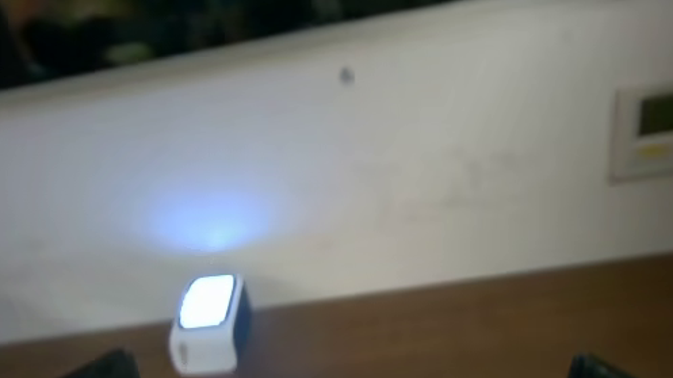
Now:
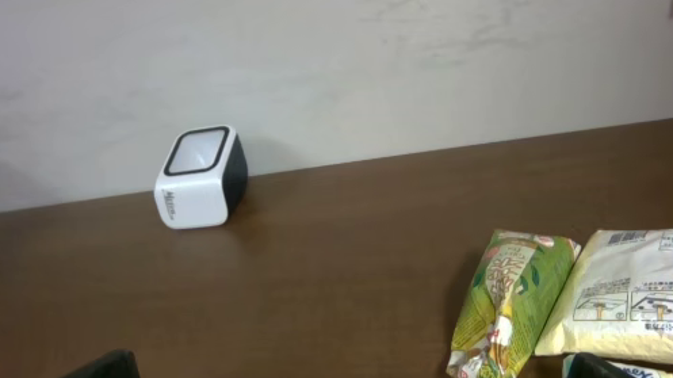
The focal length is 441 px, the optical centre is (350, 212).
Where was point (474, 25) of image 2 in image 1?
[449, 189]
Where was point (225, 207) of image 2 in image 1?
[235, 358]
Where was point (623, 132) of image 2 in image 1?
[579, 273]
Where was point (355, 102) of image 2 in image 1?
[348, 248]
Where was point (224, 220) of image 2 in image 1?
[233, 369]
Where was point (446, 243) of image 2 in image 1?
out of view
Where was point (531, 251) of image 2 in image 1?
out of view
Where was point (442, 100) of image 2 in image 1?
[423, 247]
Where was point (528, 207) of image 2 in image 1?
[501, 362]
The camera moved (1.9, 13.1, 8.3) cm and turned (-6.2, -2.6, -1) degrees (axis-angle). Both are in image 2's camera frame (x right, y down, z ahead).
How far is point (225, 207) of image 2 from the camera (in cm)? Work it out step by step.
In image 1: (235, 358)
Lens distortion: small
Without the rotation = (235, 358) rotated by (6.2, 2.6, 1) degrees = (257, 304)
Disparity in y = 304 − 207 = 97 px
Pixels from centre = 304 − 212 = 92 px
Depth = (focal length × move down − pixels from centre × move ahead) / disparity = (441 × 13.1 − 92 × 8.3) / 97 = (5777.1 − 763.6) / 97 = 5013.5 / 97 = 51.7 cm
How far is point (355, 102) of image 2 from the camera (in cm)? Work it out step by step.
In image 1: (348, 248)
Lens distortion: small
Without the rotation = (348, 248) rotated by (6.2, 2.6, 1) degrees = (368, 200)
Disparity in y = 200 − 102 = 98 px
Pixels from centre = 200 − 212 = -12 px
Depth = (focal length × move down − pixels from centre × move ahead) / disparity = (441 × 13.1 − (-12) × 8.3) / 98 = (5777.1 − (-99.6)) / 98 = 5876.7 / 98 = 60.0 cm
